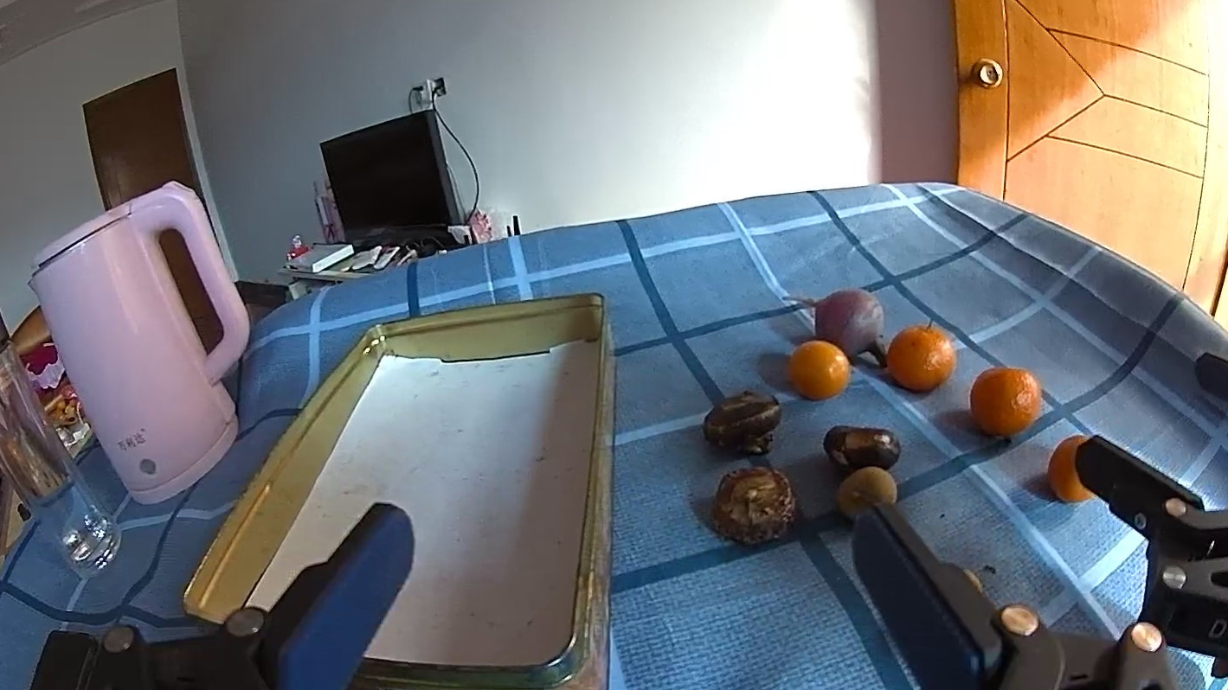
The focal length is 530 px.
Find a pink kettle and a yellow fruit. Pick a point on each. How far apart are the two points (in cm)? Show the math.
Pink kettle: pixel (192, 416), depth ≈ 31.7 cm
Yellow fruit: pixel (817, 369), depth ≈ 31.0 cm
Gap across the image ≈ 47.1 cm
Depth gap = 31.7 − 31.0 = 0.7 cm
Straight-line distance = √(gap across the image² + depth gap²) = √(47.1² + 0.7²) = 47.1 cm
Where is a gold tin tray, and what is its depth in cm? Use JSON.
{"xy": [567, 689], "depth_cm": 15.1}
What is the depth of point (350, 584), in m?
0.076
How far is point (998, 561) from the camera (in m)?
0.191
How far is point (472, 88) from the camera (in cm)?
161.0
